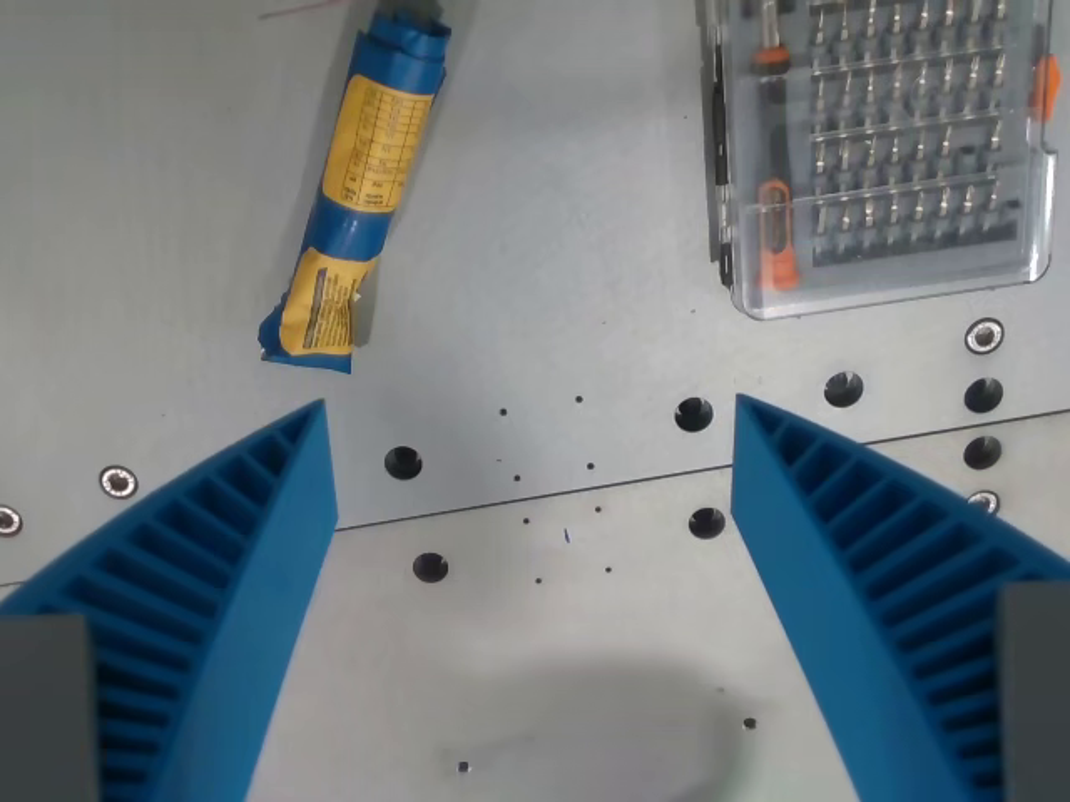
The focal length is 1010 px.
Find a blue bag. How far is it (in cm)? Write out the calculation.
Position in the image: (363, 181)
Edge pixels: (325, 172), (401, 196)
Size in the image = √((401 − 325)² + (196 − 172)²) = 80 px
Real size ≈ 3.1 cm
Distance = focal length × real size / size in the image = 1010 × 3.1 / 80 = 39.1 cm
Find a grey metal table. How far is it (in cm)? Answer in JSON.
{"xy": [552, 251], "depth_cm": 44.6}
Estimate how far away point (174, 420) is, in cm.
47.7
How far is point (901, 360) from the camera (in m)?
0.474
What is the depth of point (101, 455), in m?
0.483
